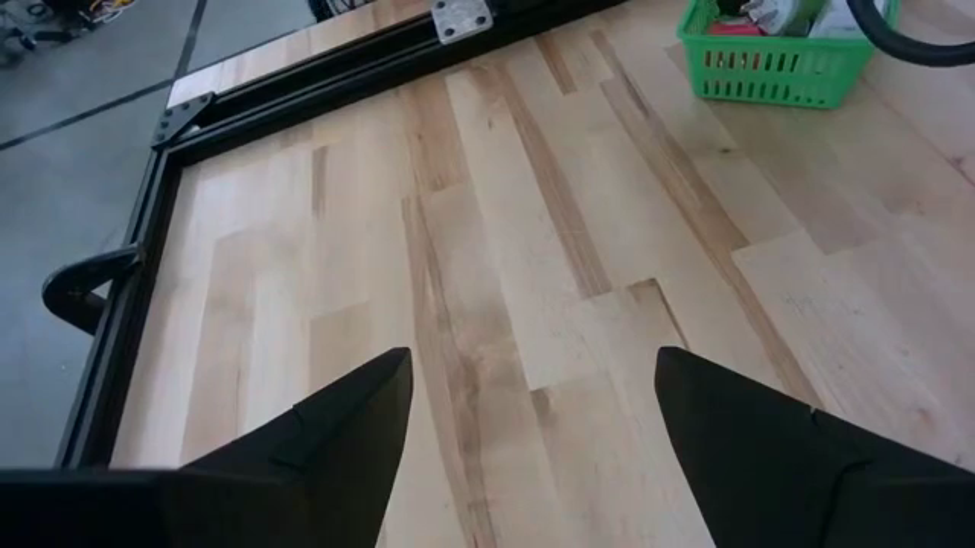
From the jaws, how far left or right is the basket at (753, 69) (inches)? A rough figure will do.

right 6 in

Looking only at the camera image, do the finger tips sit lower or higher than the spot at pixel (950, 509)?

higher

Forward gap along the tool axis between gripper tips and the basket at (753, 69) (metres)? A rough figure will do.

0.24 m

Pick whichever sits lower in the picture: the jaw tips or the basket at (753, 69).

the jaw tips

